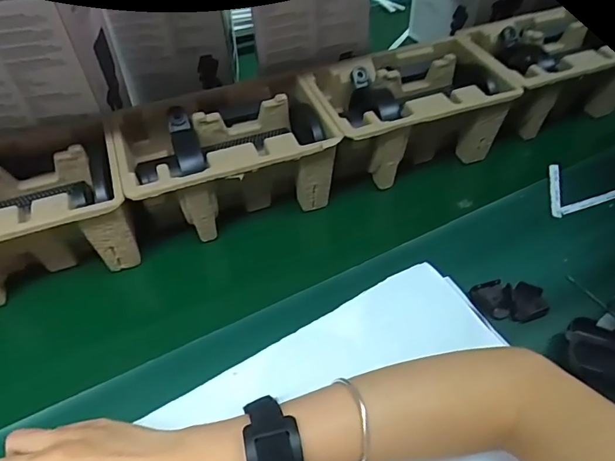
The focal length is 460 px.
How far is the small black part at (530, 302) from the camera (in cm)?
46.2
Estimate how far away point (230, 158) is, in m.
0.484
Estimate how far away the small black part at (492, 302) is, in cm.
45.9
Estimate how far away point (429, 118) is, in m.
0.535
